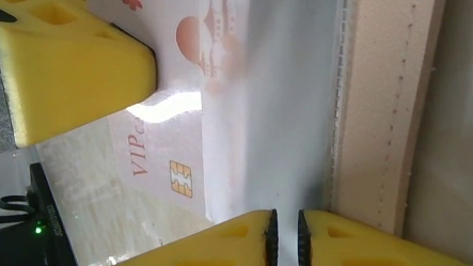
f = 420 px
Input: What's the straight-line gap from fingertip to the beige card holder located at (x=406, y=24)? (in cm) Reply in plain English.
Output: Close to 5.3 centimeters.
